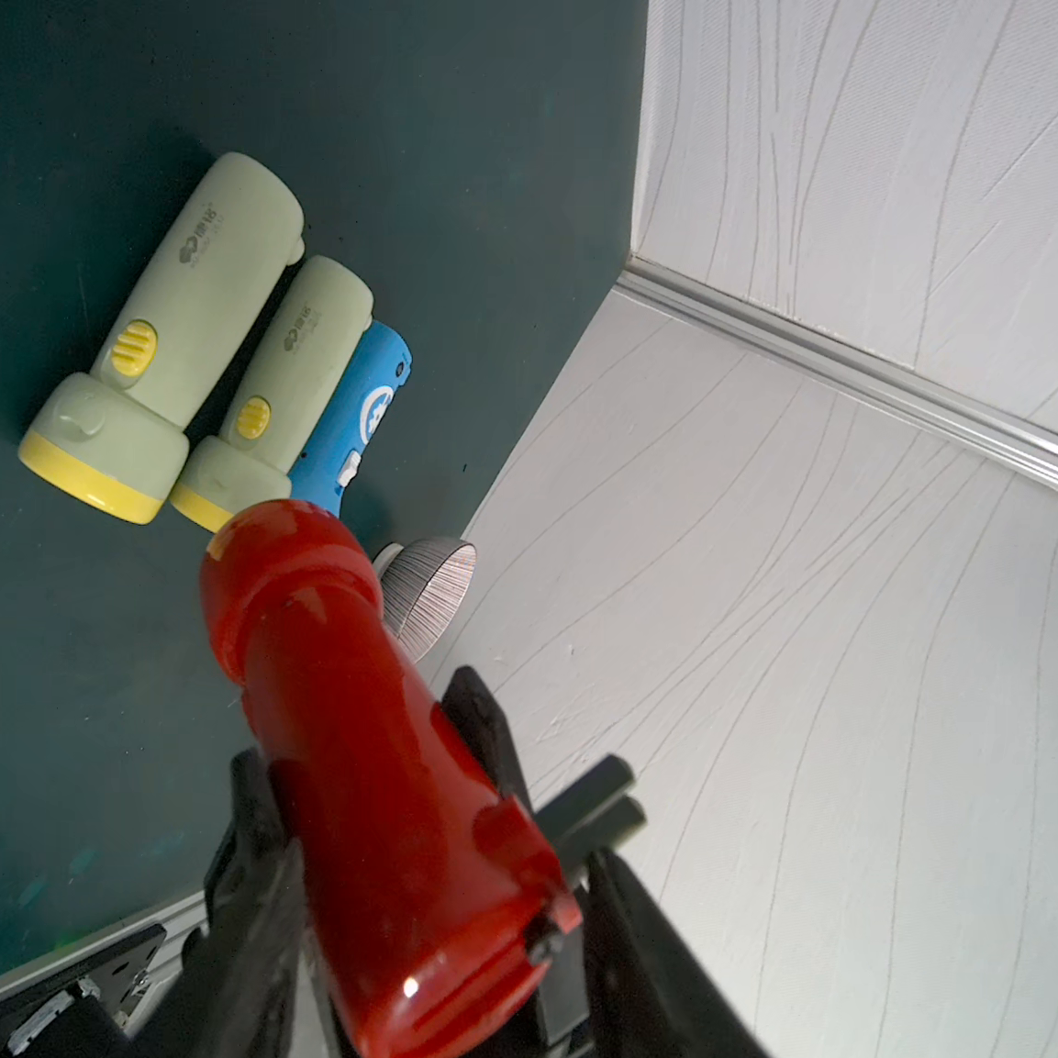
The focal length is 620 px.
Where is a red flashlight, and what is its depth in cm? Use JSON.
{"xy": [435, 885], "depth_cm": 9.0}
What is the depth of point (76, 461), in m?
0.19
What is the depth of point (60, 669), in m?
0.27
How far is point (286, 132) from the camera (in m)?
0.24
